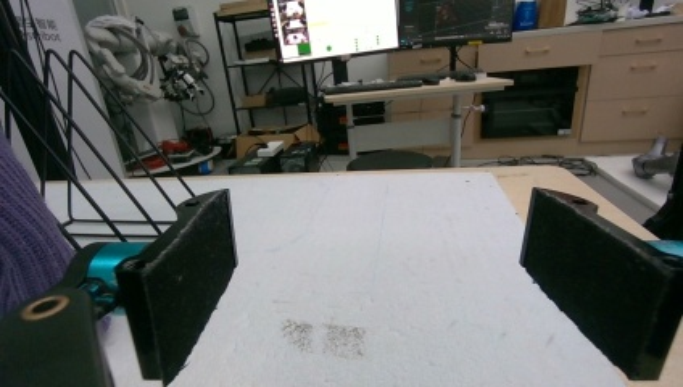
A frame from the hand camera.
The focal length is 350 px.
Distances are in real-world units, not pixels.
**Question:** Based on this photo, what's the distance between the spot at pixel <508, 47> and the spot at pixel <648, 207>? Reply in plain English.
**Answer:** Taking depth into account, the spot at pixel <508, 47> and the spot at pixel <648, 207> are 1.23 m apart.

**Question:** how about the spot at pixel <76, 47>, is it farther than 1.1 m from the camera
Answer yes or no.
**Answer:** yes

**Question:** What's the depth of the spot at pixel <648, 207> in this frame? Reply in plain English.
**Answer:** The distance between the camera and the spot at pixel <648, 207> comes out to 1.67 m.

